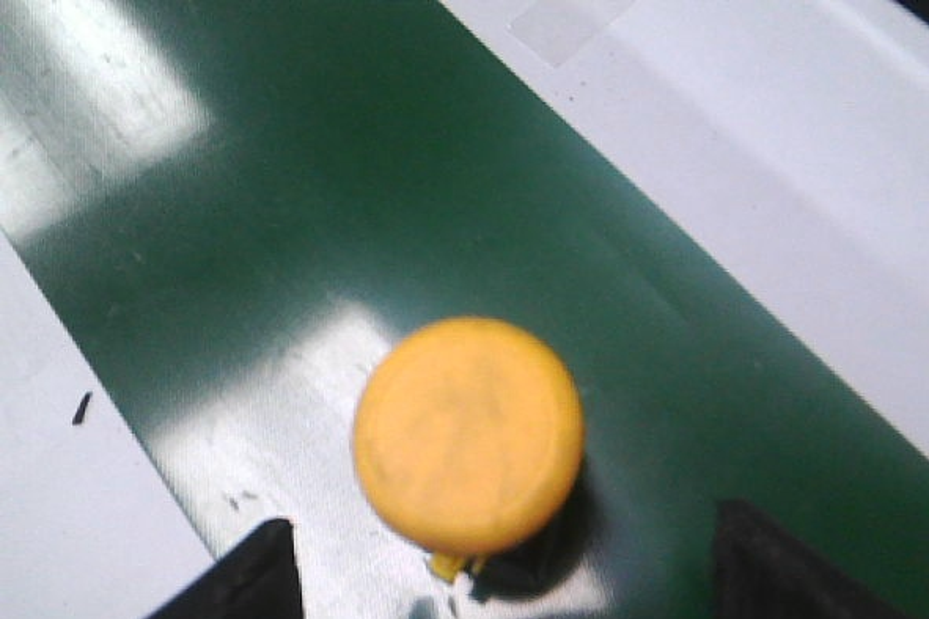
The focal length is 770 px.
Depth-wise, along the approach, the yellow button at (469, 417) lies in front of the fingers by 0.01 m.
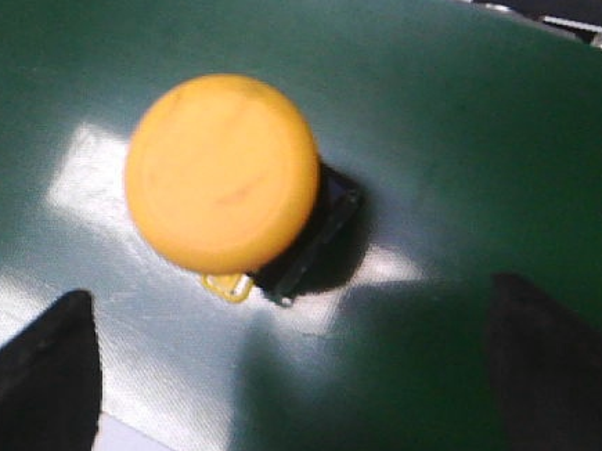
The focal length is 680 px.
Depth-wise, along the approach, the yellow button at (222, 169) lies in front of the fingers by 0.02 m.
